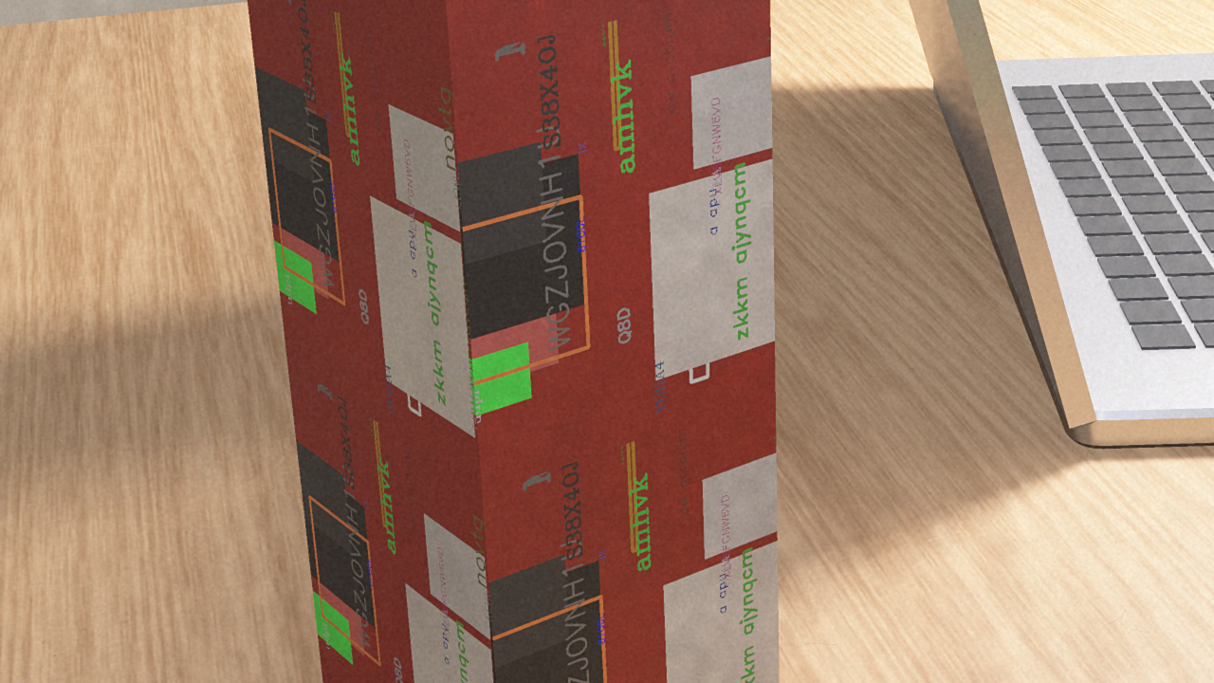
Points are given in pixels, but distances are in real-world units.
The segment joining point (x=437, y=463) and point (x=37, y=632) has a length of two hundred one millimetres.
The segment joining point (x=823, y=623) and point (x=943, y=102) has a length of three hundred eighty-two millimetres.
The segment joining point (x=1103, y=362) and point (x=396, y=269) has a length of three hundred seventeen millimetres.
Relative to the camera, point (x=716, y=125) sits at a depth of three hundred ninety-four millimetres.
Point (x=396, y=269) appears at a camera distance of three hundred ninety-four millimetres.
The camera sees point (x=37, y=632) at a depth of five hundred fifty-eight millimetres.
